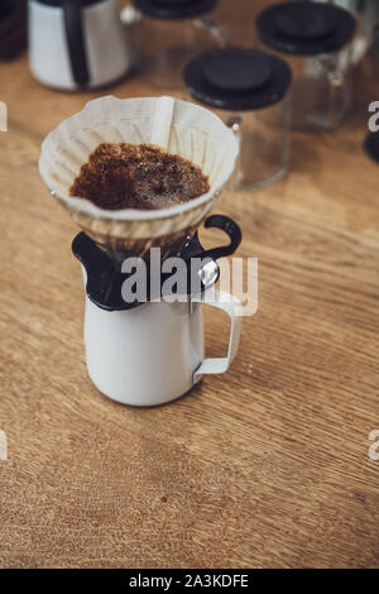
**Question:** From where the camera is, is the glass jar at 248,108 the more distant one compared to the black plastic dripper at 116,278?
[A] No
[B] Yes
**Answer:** [B]

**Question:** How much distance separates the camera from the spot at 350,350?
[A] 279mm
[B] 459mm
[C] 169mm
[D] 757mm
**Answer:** [D]

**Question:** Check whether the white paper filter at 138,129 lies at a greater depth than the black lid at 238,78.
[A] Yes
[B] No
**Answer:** [B]

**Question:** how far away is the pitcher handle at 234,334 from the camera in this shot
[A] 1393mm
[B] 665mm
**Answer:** [B]

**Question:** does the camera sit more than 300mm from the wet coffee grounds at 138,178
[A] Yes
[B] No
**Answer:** [A]

